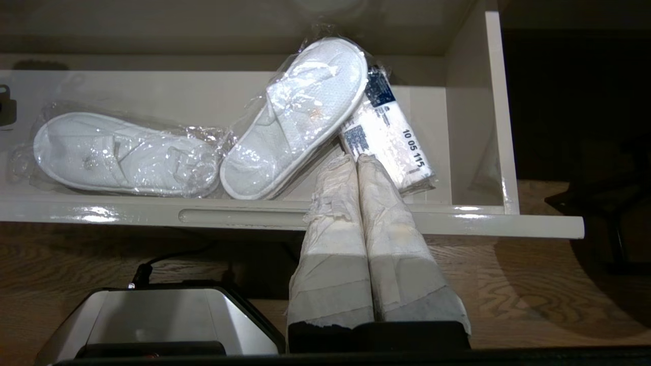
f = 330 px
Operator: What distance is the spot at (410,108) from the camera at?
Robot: 50 centimeters
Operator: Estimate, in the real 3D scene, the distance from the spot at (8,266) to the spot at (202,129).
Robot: 78 centimeters
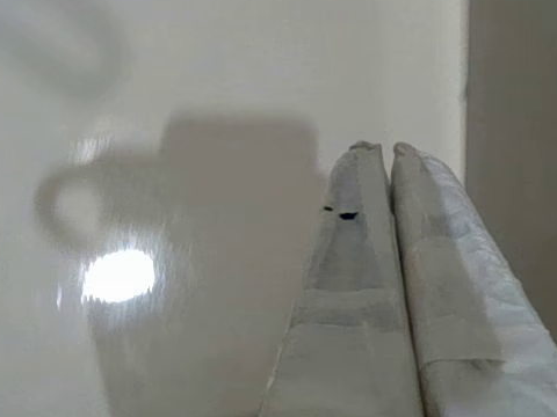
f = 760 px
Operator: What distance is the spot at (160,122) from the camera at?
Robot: 24 centimeters
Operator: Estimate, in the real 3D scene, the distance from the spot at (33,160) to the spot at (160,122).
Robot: 4 centimeters
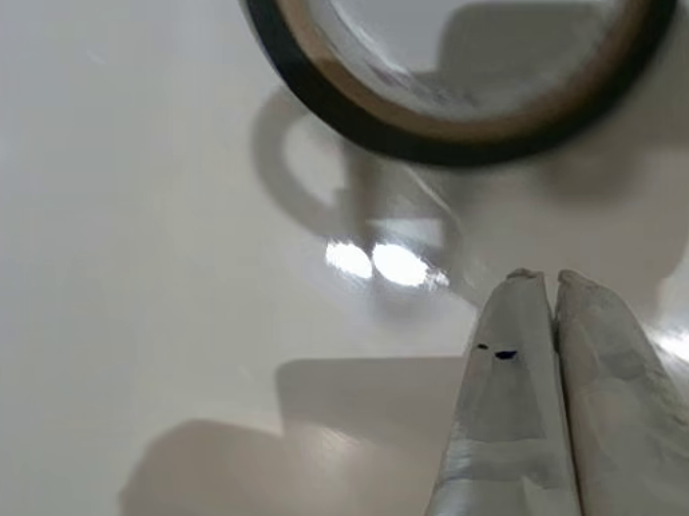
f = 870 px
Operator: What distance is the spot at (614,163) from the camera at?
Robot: 15 centimeters
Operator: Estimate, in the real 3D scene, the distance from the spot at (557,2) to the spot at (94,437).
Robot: 12 centimeters
